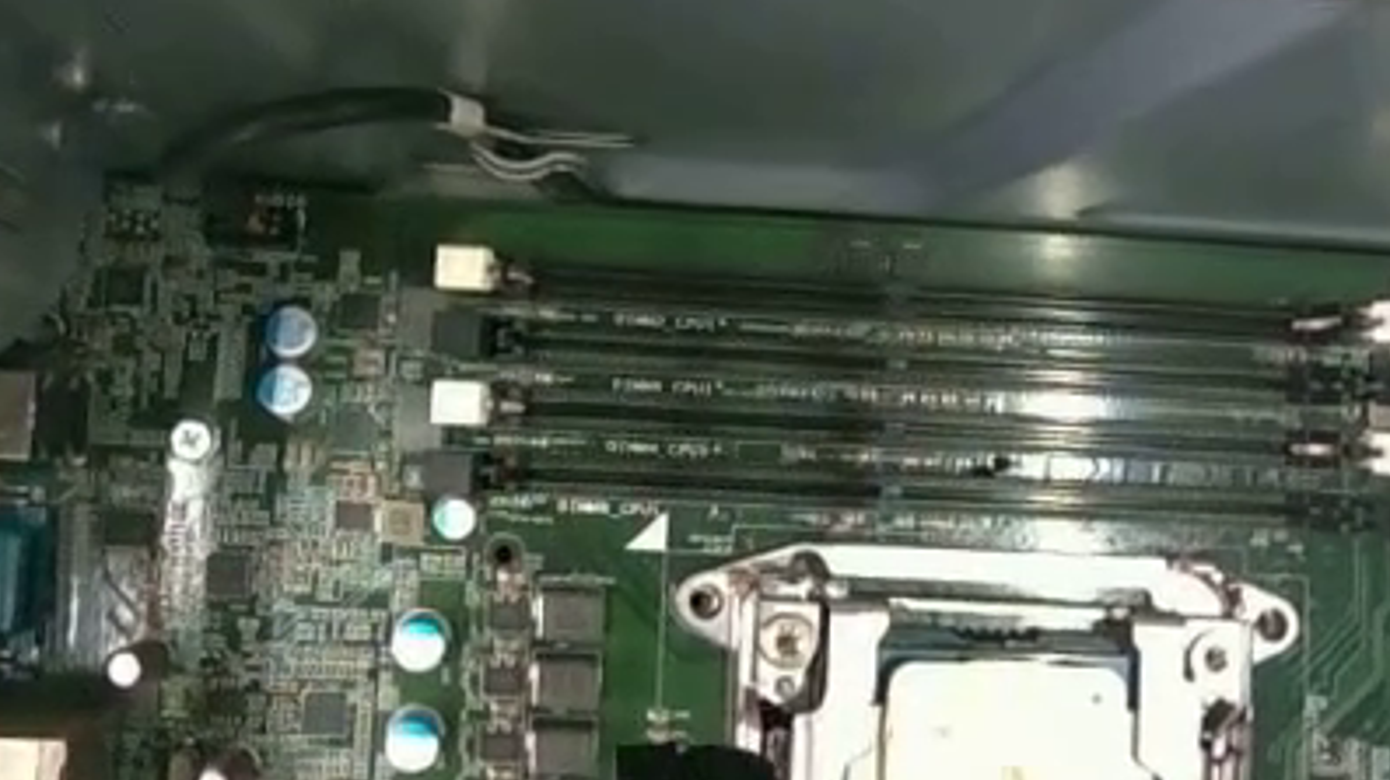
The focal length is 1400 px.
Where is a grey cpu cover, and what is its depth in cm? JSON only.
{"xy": [1206, 771], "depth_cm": 21.9}
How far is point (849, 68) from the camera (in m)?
0.15
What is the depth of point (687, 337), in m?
0.22
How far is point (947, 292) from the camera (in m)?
0.23
